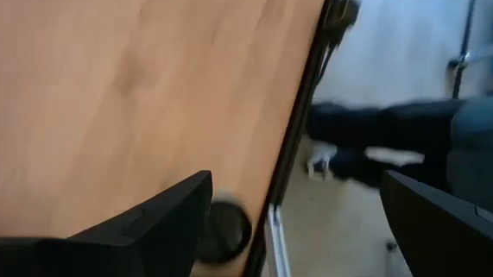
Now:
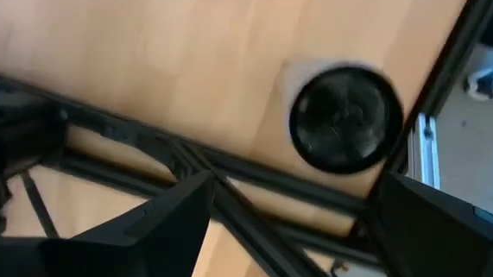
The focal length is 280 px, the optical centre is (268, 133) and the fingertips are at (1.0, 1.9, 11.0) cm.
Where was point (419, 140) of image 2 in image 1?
[270, 226]
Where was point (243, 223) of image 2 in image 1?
out of view
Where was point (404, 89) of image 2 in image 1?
[253, 198]
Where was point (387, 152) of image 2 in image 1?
[248, 242]
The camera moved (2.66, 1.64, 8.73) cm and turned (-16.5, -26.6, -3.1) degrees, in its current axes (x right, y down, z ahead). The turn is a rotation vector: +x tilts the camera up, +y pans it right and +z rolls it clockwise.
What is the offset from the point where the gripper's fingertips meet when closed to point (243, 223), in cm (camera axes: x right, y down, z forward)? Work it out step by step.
Same point in image 1: out of view, so can't triangulate
Depth by eye ≈ 21.2 cm
Right of the camera = (x − centre x) × depth ÷ focal length = (243 − 268) × 21.2 ÷ 280 = -1.9 cm
Down from the camera = (y − centre y) × depth ÷ focal length = (223 − 133) × 21.2 ÷ 280 = 6.8 cm
Offset = (right, down, depth) − fingertips = (-1.9, 6.8, 21.2) − (1.0, 1.9, 11.0) = (-2.9, 4.9, 10.2) cm
Between the fingers? no
